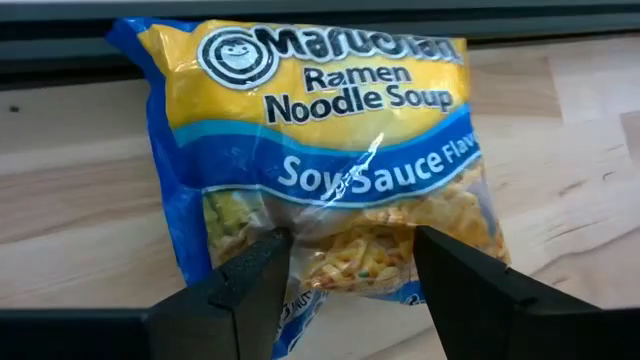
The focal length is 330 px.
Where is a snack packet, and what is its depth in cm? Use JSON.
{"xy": [312, 136], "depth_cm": 9.5}
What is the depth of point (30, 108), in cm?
11.0
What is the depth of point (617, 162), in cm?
20.7
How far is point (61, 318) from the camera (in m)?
0.036
